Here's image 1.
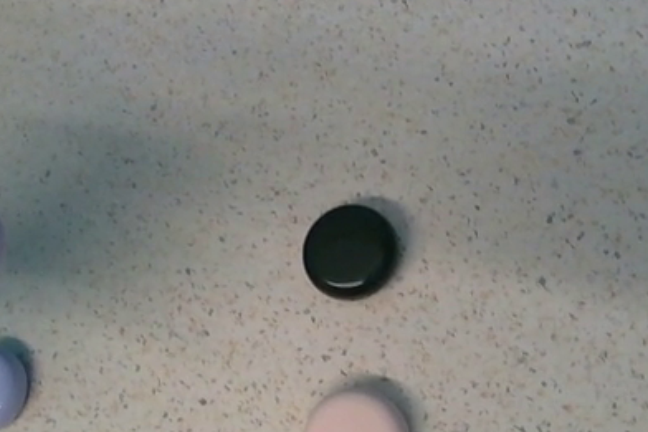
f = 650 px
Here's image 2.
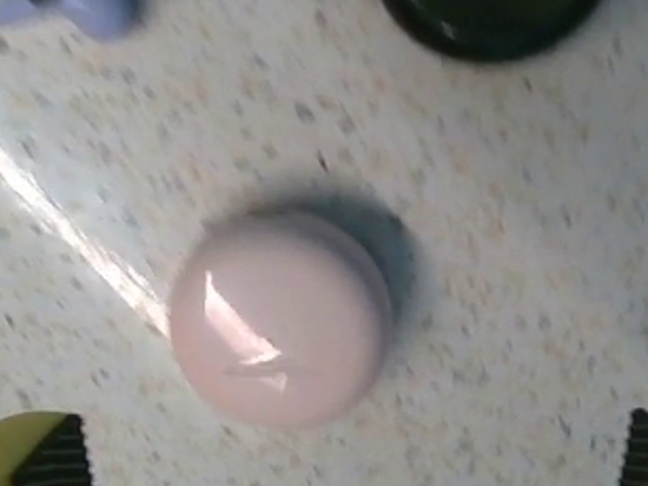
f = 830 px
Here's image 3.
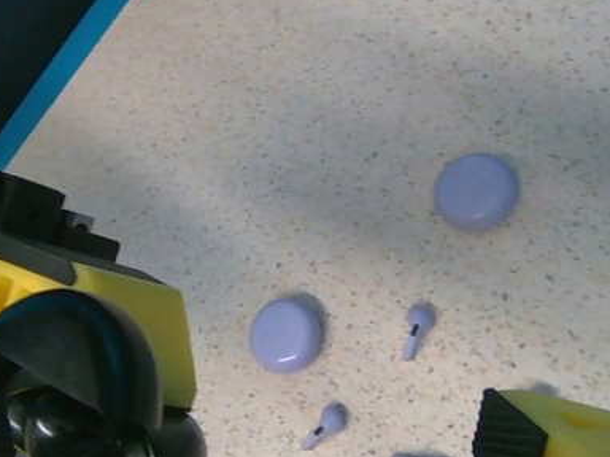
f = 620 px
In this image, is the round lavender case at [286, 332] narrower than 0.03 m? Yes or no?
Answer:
No.
